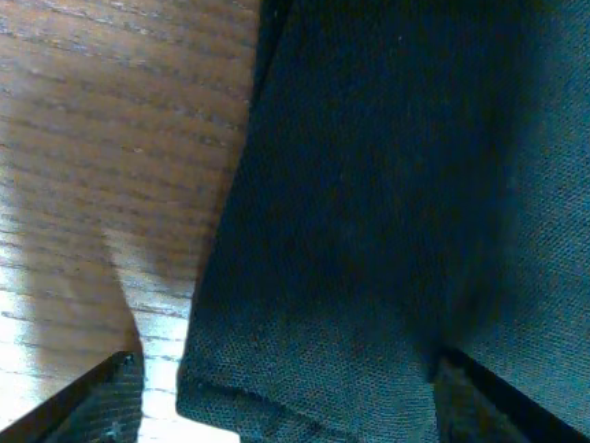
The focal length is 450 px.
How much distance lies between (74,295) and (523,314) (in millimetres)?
96

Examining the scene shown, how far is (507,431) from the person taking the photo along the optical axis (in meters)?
0.067

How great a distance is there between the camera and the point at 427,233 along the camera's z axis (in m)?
0.094

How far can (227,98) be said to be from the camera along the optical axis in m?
0.081

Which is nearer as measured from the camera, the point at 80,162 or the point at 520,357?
the point at 80,162

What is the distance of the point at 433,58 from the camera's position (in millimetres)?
85

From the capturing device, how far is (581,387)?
0.104 meters

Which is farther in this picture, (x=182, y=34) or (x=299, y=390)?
(x=299, y=390)

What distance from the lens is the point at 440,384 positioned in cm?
9.5

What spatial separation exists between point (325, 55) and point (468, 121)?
3.2 centimetres

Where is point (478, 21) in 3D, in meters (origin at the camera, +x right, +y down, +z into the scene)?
(0.035, -0.038, 0.084)

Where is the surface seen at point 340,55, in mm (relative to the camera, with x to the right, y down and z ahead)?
(8, -31, 82)

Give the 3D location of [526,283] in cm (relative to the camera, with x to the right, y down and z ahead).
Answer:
(5.0, 1.3, 9.8)

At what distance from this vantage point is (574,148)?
0.092 m

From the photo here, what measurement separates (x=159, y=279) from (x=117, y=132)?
30 millimetres

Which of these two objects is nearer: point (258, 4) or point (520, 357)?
point (258, 4)

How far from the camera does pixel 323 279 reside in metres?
0.093

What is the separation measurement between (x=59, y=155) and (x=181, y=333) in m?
0.044

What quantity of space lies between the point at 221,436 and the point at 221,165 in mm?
66

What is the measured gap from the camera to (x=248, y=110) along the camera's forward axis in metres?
0.083

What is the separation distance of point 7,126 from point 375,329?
0.269 feet
